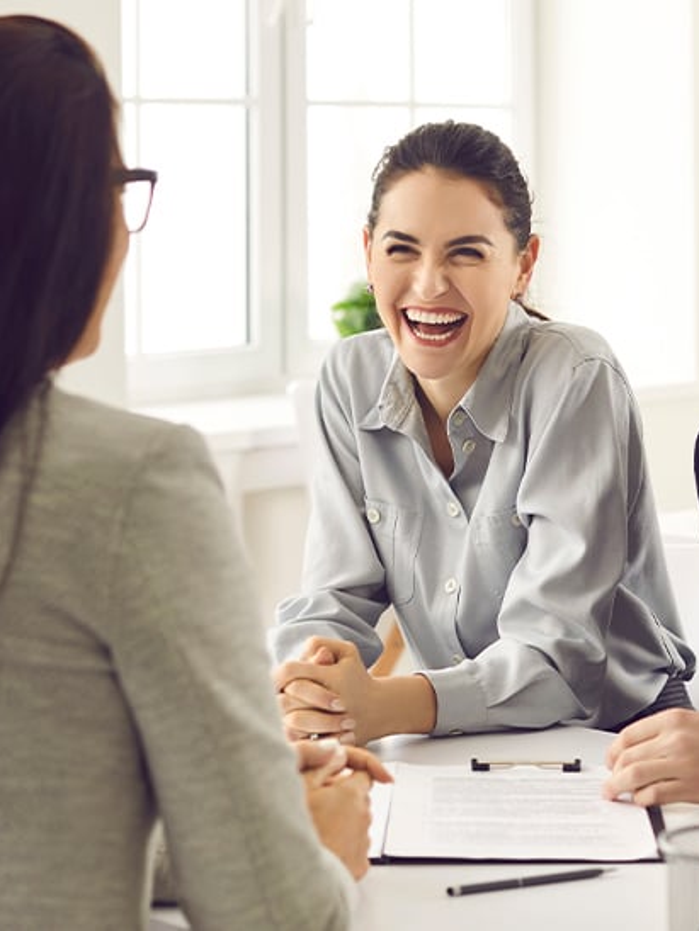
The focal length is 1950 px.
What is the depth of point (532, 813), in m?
1.567
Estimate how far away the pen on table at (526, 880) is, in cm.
141.2
